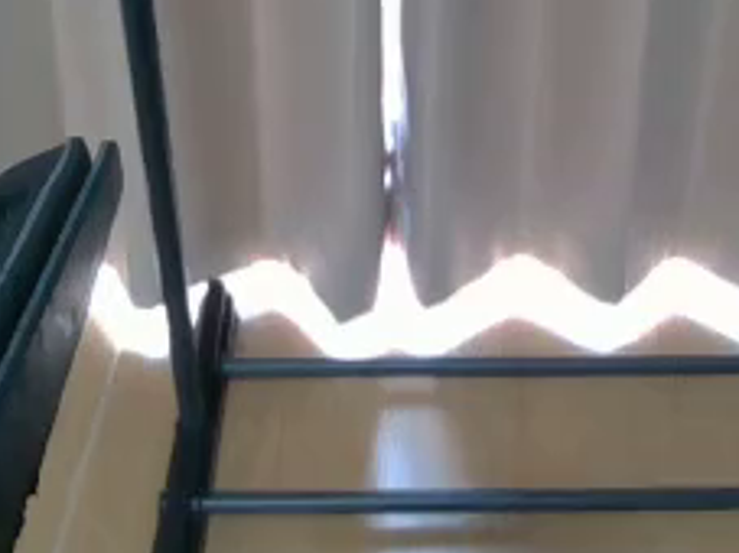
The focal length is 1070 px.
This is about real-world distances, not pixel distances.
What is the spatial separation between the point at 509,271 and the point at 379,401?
0.211 meters

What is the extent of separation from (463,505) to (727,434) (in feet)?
0.887

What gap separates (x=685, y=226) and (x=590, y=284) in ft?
0.383

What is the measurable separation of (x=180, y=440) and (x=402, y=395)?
21.9 centimetres

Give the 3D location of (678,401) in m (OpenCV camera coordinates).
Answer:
(0.308, 0.122, 1.049)

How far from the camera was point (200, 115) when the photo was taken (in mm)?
1036

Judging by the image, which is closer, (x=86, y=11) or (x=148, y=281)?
(x=86, y=11)

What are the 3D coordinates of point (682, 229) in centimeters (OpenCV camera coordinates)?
(33.4, -5.1, 111.8)

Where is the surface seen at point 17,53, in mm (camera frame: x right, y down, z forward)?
(-324, -209, 1005)

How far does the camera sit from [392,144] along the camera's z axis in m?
1.050

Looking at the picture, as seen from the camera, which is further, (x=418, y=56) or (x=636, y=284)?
(x=636, y=284)

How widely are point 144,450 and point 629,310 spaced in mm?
519

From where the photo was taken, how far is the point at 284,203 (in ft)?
3.644

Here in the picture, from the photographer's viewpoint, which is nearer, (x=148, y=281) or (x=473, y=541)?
(x=473, y=541)

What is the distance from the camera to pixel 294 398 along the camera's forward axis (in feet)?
3.511

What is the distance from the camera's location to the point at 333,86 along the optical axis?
3.248ft

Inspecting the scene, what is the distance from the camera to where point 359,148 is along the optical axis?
3.370 feet

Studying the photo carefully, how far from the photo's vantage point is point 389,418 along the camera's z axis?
1.049 metres

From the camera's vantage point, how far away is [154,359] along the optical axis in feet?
3.663

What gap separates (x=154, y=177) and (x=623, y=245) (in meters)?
0.507

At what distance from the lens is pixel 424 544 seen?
943 millimetres
